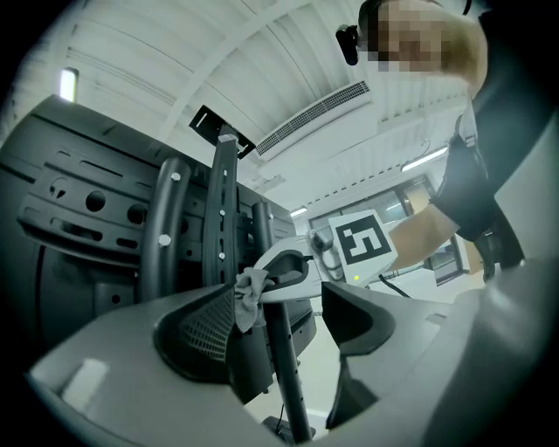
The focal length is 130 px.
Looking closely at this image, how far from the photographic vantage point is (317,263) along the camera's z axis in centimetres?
17.0

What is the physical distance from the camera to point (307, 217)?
401.4 cm

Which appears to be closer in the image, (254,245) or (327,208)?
(254,245)

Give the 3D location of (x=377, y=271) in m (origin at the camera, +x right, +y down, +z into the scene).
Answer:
(0.104, 0.053, 0.114)

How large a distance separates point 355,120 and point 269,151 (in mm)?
1027

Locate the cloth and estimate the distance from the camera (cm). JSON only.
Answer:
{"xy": [249, 296], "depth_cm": 14.3}

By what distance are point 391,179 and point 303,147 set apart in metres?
2.820

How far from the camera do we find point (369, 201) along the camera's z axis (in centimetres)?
319.7

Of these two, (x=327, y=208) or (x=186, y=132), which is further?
(x=327, y=208)

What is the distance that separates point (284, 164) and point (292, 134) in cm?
44.6

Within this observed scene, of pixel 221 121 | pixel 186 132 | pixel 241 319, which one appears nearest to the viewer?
pixel 241 319

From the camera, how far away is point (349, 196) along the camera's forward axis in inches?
128.41

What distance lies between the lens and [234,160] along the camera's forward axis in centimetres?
35.4

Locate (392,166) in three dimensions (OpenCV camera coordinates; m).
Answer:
(2.707, -1.312, 2.418)

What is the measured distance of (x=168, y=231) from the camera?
12.9cm

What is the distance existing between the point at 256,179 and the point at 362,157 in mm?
2024

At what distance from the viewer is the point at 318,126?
1.206 m

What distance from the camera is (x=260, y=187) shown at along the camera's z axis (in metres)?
2.581
